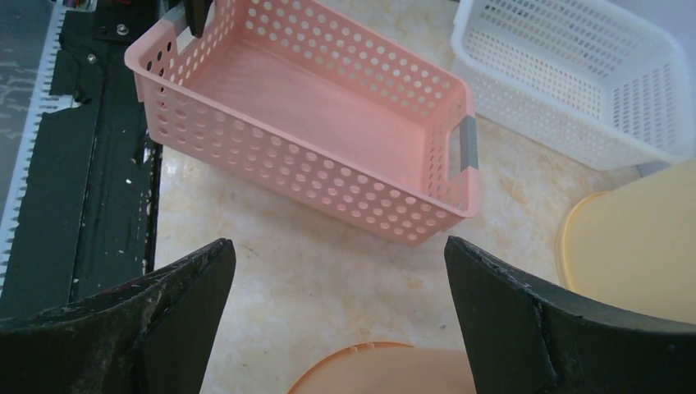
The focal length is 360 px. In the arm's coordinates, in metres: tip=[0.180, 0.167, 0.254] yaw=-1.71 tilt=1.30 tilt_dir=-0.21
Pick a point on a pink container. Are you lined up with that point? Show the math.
Pink container: at (290, 98)
Spot straight below the gripper: (283, 314)
Offset right in the image ≈ -0.015 m
Offset up in the image ≈ 0.222 m
Image right, in the arm's axes = (cos(yaw), sin(yaw)) = (cos(-1.71), sin(-1.71)) = (-0.139, -0.990)
Image up, in the arm's axes = (-sin(yaw), cos(yaw)) = (0.990, -0.139)
Move = offset right × image right + offset up × image up = -0.015 × (-0.139, -0.990) + 0.222 × (0.990, -0.139) = (0.222, -0.016) m
New position = tip + move = (0.180, 0.167) + (0.222, -0.016) = (0.402, 0.151) m
Length of the move = √(0.222² + (-0.016)²) = 0.223 m
Lined up (within 0.02 m)? 0.223 ≥ 0.02, so no
